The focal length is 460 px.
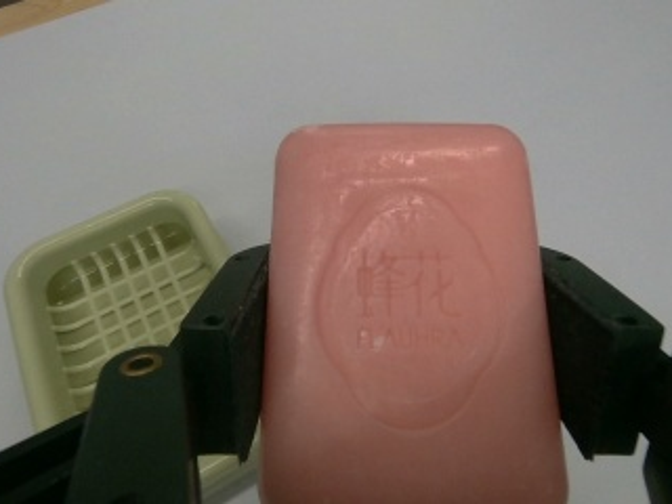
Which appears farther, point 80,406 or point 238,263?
point 80,406

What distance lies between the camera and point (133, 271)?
0.205m

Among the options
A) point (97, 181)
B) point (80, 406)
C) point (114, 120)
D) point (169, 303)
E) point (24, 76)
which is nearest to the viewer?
point (80, 406)

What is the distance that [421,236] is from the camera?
3.22 inches

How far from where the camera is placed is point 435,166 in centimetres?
8.5

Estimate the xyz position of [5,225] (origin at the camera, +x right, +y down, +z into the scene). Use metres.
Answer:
(-0.170, -0.014, 0.238)

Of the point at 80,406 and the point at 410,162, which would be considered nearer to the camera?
the point at 410,162

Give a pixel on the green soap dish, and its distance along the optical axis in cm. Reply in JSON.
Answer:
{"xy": [114, 305], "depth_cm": 19.7}

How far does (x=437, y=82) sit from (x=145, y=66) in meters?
0.185

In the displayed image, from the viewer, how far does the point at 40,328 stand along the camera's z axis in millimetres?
180

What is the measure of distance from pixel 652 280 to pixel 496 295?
181 mm

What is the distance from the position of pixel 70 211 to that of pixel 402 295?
0.223m

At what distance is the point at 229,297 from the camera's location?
3.08 inches

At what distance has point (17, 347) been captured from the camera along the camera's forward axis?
17.4cm

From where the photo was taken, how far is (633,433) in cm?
7.1

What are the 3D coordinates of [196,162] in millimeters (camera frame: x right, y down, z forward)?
(-77, -49, 255)

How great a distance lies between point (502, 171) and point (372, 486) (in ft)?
0.198

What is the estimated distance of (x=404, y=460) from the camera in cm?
7.3
